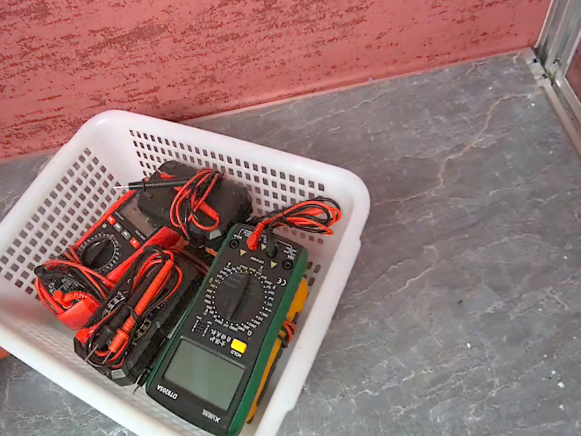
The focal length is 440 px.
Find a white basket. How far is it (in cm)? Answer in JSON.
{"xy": [122, 144], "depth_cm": 53.6}
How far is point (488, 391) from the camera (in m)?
0.389
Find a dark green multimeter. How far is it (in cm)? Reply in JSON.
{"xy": [209, 374], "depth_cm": 36.8}
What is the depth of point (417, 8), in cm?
55.3
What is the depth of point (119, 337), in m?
0.371
